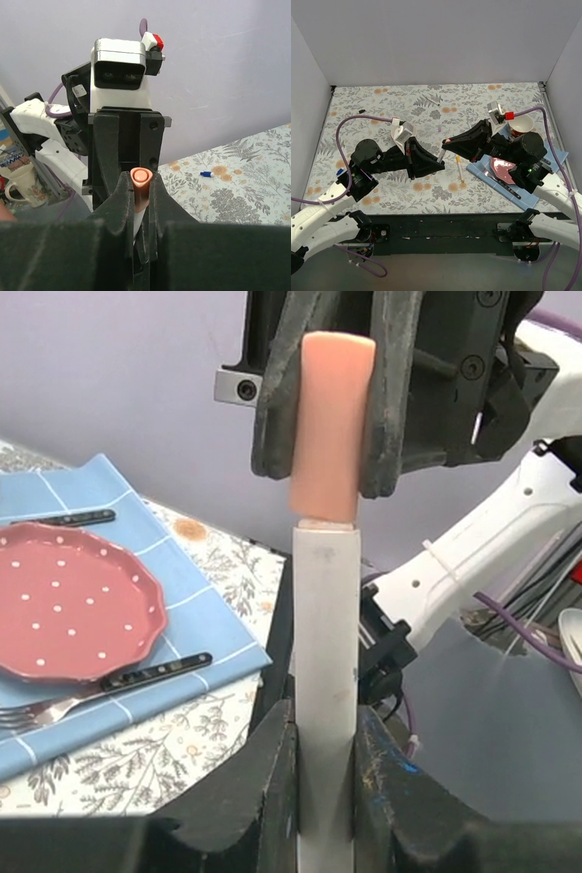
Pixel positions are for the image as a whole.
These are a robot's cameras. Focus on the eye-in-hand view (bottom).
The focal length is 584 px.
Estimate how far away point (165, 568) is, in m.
0.632
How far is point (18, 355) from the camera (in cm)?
65.5
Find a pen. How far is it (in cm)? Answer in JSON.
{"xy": [326, 655], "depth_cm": 11.4}
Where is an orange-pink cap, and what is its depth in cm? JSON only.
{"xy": [328, 425], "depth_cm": 9.9}
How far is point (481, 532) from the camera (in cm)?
49.3
